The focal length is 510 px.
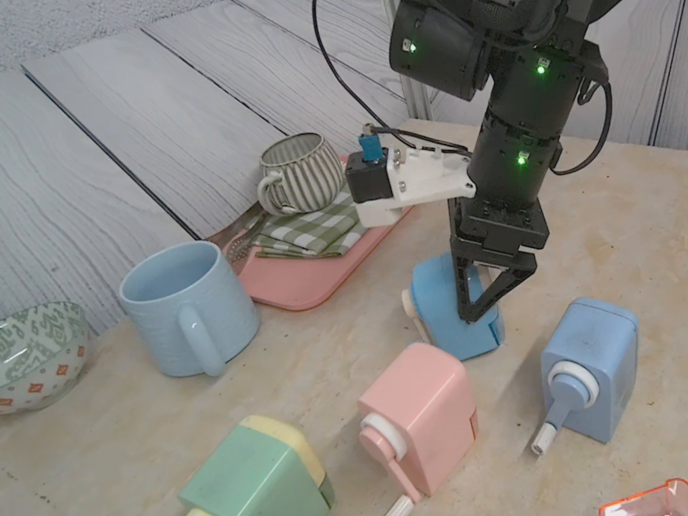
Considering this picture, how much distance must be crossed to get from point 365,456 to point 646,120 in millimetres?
574

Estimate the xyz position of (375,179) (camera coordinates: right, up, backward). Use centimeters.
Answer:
(2.5, 5.0, -36.5)

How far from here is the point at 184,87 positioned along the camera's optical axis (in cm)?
67.5

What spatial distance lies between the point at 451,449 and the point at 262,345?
0.775ft

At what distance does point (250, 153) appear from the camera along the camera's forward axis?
2.418ft

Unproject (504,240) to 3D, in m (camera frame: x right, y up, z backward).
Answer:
(0.112, 0.010, -0.339)

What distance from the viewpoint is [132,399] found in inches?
20.63

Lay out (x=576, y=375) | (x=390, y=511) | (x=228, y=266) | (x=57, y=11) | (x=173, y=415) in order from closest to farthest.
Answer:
(x=576, y=375) < (x=390, y=511) < (x=173, y=415) < (x=228, y=266) < (x=57, y=11)

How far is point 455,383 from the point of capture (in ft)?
1.099

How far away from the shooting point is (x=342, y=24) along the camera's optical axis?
79.6 cm

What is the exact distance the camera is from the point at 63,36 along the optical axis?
0.597 m

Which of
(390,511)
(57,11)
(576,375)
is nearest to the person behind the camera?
(576,375)

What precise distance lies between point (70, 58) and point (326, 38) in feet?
1.050

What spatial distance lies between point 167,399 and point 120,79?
12.97 inches

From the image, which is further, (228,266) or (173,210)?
(173,210)

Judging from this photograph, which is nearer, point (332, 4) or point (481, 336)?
point (481, 336)

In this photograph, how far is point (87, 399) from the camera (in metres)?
0.543

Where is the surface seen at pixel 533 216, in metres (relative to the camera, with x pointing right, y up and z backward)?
(0.135, 0.027, -0.344)

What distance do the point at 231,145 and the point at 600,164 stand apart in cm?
48.1

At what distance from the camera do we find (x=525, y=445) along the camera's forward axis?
35.4 cm

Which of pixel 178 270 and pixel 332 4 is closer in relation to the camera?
pixel 178 270

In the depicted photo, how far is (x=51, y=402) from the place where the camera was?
55.1 cm

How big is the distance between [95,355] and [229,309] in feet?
0.515
